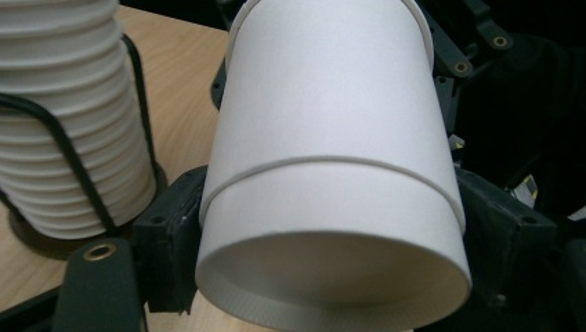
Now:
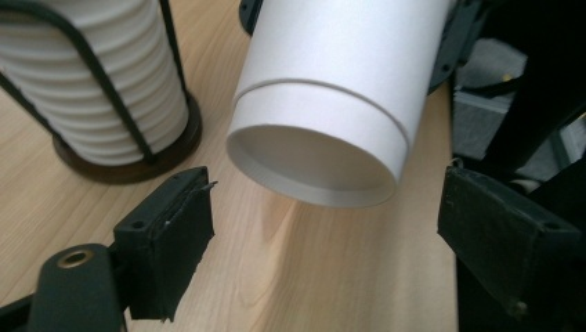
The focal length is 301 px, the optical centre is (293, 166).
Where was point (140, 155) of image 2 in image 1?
[102, 229]
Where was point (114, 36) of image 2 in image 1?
[89, 122]
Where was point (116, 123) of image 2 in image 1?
[80, 199]
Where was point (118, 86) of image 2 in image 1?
[87, 165]
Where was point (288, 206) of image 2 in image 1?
hidden
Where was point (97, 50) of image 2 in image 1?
[71, 135]
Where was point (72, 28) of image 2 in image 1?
[51, 118]
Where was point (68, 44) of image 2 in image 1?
[43, 131]
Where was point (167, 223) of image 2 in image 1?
on the gripper
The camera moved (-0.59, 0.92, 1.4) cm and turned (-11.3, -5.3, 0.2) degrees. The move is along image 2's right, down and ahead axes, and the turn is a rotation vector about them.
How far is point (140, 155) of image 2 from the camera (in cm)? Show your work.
In image 1: (102, 229)
Lens distortion: small
Corrected for the turn = (102, 229) rotated by (11.3, 5.3, -0.2) degrees = (143, 168)
Shift in y = 168 − 155 = 13 px
Pixels from centre = 168 − 166 = 2 px
Depth = (focal length × move down − pixels from centre × move ahead) / shift = (301 × 0.92 − 2 × 1.4) / 13 = (276.92 − 2.8) / 13 = 274.12 / 13 = 21.1 cm
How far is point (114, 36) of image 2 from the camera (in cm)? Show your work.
In image 1: (89, 122)
Lens distortion: small
Corrected for the turn = (89, 122) rotated by (11.3, 5.3, -0.2) degrees = (119, 64)
Shift in y = 64 − 36 = 28 px
Pixels from centre = 64 − 166 = -102 px
Depth = (focal length × move down − pixels from centre × move ahead) / shift = (301 × 0.92 − (-102) × 1.4) / 28 = (276.92 − (-142.8)) / 28 = 419.72 / 28 = 15.0 cm
